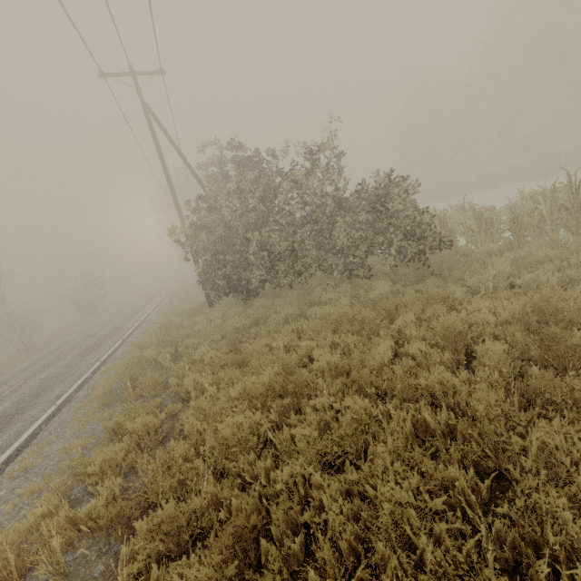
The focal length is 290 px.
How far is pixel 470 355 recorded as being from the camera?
479 cm

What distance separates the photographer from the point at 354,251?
990cm

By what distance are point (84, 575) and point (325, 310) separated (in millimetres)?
6552

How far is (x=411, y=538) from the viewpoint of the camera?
2346 mm

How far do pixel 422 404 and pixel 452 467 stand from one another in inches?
35.6

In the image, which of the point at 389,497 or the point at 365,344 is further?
the point at 365,344

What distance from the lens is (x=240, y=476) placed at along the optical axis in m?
3.75

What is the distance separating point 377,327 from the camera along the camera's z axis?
638 cm

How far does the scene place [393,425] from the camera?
314 centimetres

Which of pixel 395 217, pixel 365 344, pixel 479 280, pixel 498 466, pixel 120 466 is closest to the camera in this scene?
pixel 498 466

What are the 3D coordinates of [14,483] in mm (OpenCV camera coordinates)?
(-5042, 3530, 5316)

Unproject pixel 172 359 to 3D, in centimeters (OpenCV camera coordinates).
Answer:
(-385, 223, 945)

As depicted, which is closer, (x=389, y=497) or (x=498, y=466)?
(x=389, y=497)

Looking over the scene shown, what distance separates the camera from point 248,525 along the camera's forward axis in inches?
102

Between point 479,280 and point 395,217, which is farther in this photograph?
point 395,217

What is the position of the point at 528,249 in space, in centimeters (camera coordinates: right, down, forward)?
(623, -108, 759)

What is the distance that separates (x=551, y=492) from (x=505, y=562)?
0.63 metres

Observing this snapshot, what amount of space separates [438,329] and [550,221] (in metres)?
6.89

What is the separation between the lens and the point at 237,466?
3.73 m

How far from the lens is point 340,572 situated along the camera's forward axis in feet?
7.75

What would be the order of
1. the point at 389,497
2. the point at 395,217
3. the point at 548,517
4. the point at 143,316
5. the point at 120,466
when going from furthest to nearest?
1. the point at 143,316
2. the point at 395,217
3. the point at 120,466
4. the point at 389,497
5. the point at 548,517
